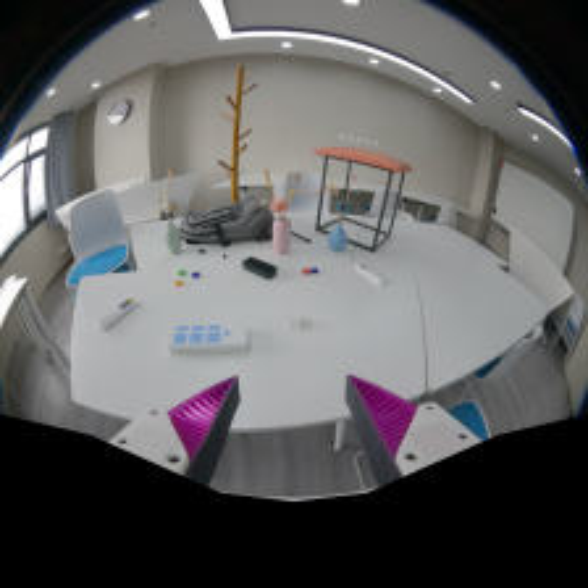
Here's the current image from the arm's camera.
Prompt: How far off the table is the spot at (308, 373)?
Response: 0.0 cm.

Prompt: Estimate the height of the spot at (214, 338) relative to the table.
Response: 3.1 cm.

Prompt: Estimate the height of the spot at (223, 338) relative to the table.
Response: 3.0 cm.

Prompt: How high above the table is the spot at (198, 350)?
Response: 1.5 cm.

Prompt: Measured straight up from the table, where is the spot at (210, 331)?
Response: 3.0 cm.

